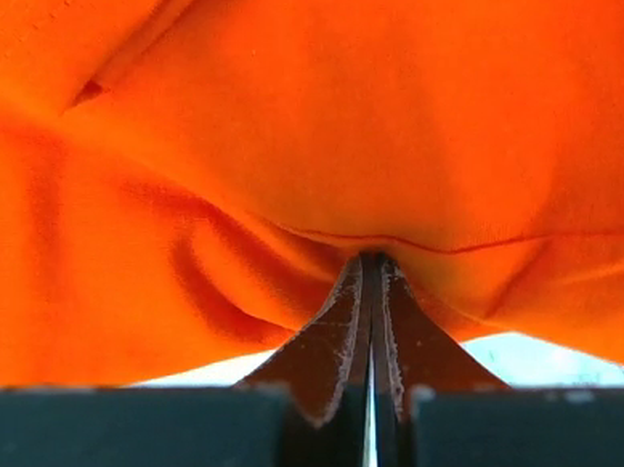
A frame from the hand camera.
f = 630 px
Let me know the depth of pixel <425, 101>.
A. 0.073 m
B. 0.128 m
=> B.
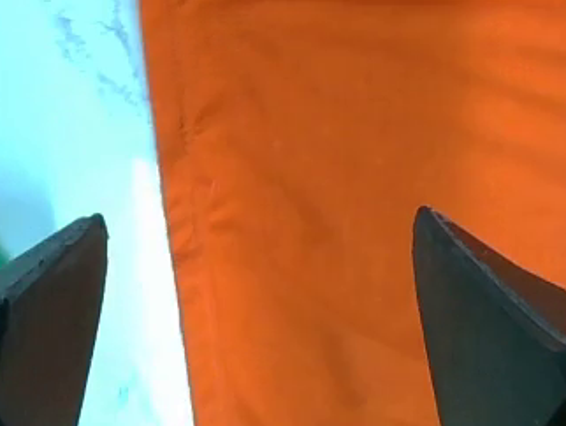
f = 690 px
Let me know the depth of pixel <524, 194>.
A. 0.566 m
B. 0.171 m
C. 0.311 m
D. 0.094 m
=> C.
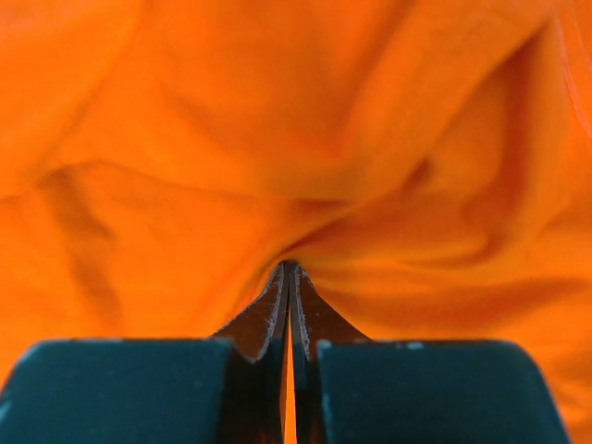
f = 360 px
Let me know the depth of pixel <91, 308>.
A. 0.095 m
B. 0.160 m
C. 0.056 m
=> B.
